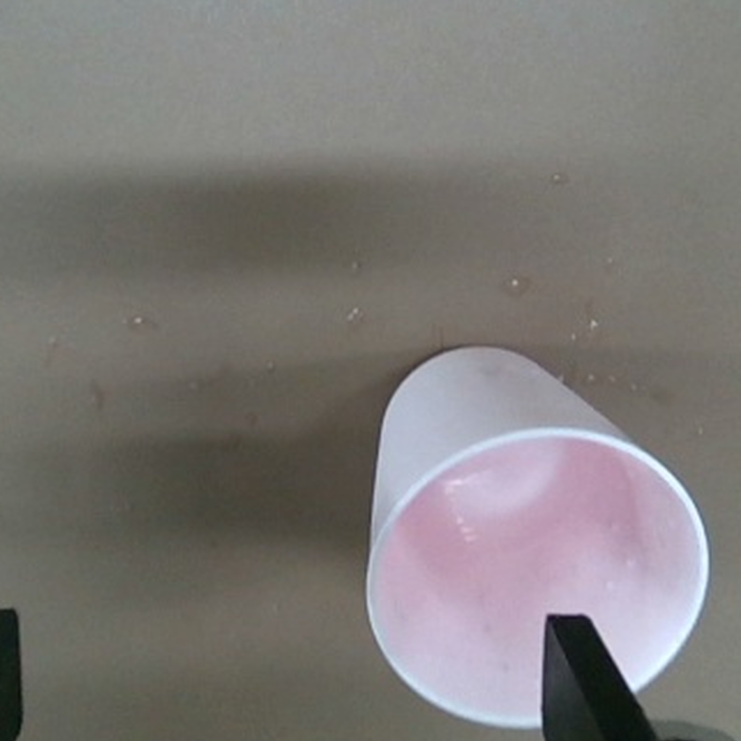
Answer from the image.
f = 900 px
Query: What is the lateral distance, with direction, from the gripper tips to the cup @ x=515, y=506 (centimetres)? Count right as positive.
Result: 6.3
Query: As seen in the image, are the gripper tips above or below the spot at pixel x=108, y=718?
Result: Above
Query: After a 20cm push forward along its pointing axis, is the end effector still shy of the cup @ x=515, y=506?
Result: No
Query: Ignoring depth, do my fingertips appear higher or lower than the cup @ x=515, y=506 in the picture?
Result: Lower
